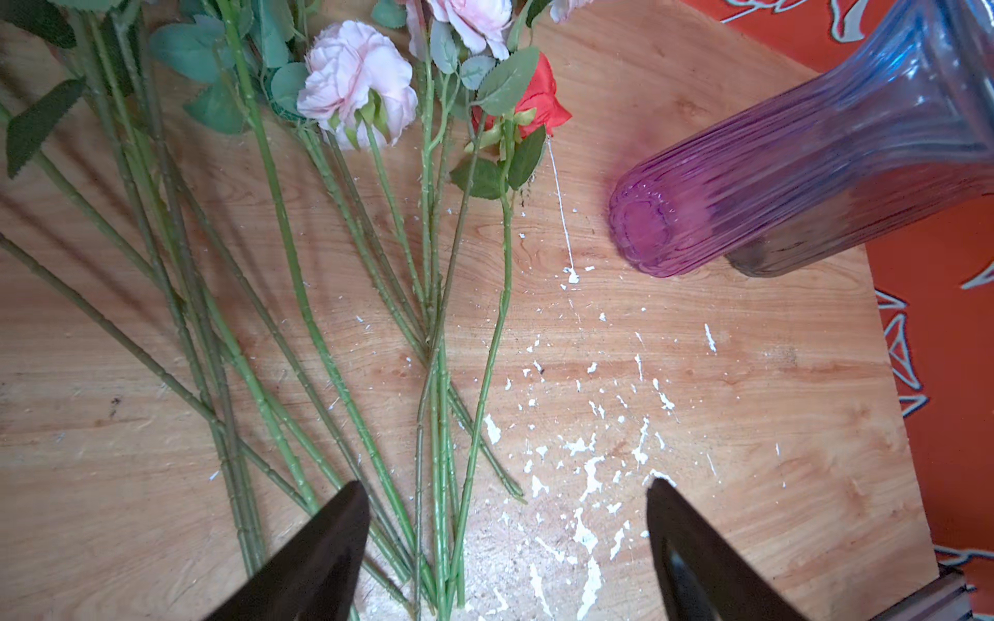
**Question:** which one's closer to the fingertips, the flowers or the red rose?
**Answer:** The flowers

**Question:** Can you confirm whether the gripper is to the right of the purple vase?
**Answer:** No

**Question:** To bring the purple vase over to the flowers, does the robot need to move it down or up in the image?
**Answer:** Up

